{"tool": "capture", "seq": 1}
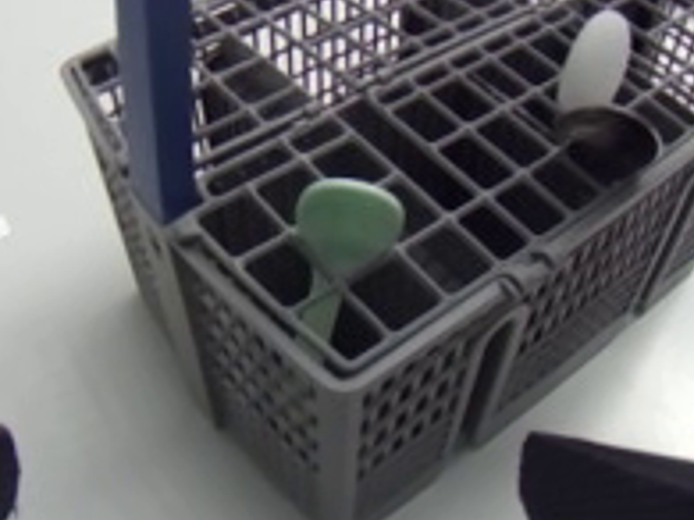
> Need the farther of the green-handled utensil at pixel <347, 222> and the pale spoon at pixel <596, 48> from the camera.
pale spoon
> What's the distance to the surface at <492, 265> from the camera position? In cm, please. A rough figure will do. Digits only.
19
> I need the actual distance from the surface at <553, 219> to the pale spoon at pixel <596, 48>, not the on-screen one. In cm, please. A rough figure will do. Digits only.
5
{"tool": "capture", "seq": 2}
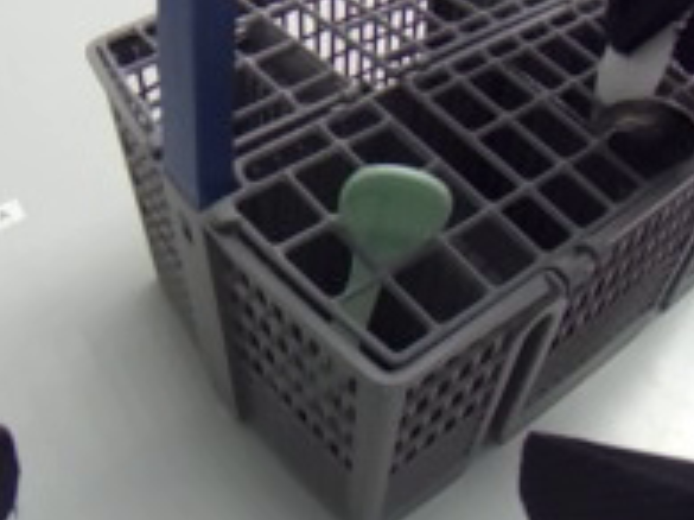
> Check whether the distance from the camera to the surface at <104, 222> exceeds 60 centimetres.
no
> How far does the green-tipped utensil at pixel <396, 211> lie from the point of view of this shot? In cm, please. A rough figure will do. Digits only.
17
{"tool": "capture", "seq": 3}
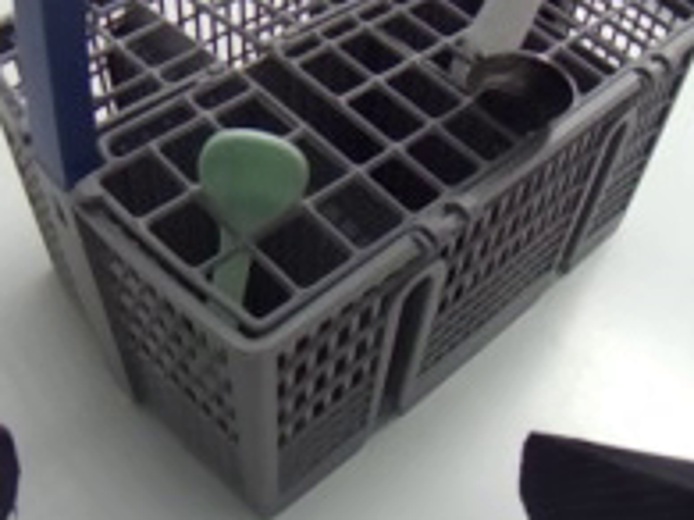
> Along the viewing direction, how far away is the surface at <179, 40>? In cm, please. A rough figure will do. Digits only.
22
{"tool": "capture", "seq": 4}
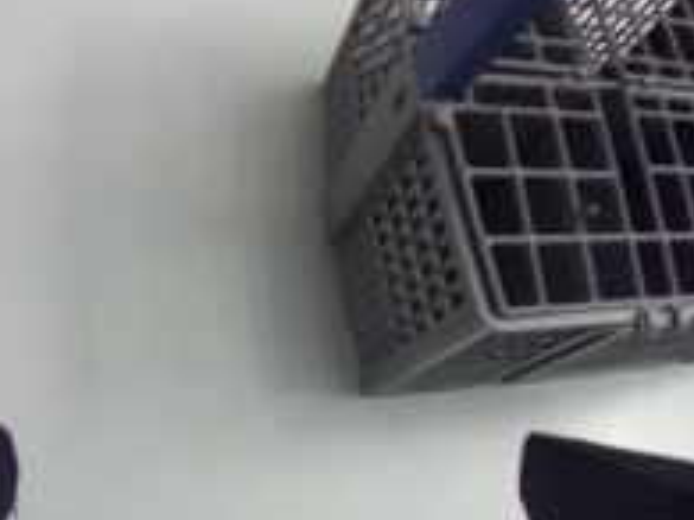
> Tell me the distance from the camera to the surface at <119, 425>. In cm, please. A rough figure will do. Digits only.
28
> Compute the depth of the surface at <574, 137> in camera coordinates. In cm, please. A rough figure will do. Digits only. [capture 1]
20
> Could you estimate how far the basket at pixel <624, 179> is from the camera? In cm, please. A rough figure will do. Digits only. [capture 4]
24
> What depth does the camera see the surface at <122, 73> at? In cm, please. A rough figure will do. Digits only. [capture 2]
23
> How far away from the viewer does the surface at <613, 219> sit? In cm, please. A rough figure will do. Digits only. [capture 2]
20
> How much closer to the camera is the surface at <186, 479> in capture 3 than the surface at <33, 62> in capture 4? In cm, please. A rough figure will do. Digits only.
5
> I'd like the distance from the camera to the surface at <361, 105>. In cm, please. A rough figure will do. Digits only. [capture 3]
22
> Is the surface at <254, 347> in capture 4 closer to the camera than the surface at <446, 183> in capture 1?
no
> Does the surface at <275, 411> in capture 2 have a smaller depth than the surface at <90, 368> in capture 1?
yes
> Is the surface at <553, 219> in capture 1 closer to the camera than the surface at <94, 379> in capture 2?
yes
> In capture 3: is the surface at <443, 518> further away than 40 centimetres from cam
no
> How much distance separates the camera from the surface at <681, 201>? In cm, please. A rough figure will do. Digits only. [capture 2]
23
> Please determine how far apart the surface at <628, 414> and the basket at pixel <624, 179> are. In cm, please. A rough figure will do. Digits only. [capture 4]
14
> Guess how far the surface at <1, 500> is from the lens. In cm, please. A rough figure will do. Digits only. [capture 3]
11
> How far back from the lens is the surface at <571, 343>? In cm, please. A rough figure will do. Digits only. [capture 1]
28
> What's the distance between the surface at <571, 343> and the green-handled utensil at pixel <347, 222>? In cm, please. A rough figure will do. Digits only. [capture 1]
13
